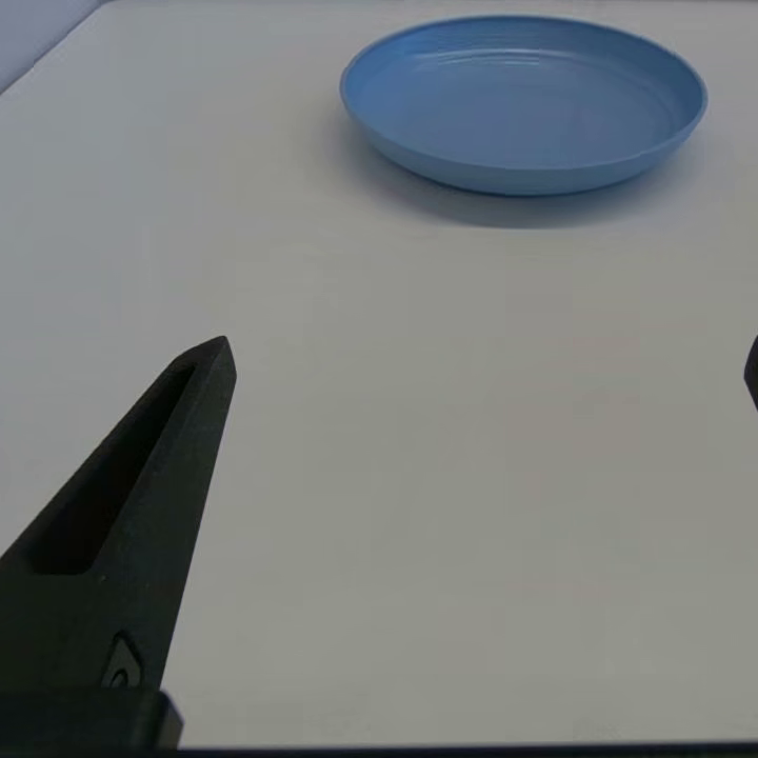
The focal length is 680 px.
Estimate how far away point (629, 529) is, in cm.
21.0
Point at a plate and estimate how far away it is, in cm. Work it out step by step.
Position in the image: (515, 103)
Edge pixels: (345, 105), (705, 105)
Size in the image = 705 - 345 = 360 px
Physical size ≈ 19.6 cm
Depth = focal length * physical size / size in the image = 680 * 19.6 / 360 = 37.0 cm
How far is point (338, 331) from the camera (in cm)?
27.8
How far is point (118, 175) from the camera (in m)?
0.371
